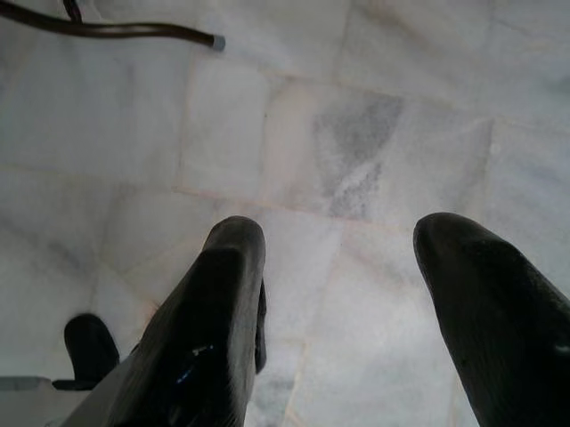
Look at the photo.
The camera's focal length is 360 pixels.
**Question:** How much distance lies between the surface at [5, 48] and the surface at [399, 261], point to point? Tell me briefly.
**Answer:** About 864 mm apart.

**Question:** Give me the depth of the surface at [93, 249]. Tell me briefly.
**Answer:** About 649 mm.

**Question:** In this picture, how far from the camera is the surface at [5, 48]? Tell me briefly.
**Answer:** The depth is 691 mm.

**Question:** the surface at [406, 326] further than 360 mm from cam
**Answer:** yep

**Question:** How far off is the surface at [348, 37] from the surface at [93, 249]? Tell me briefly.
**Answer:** That's roughly 641 mm.

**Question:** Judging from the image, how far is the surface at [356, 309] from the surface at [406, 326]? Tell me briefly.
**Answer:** roughly 101 mm

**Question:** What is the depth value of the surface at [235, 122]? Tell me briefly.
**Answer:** Looks like 689 mm.

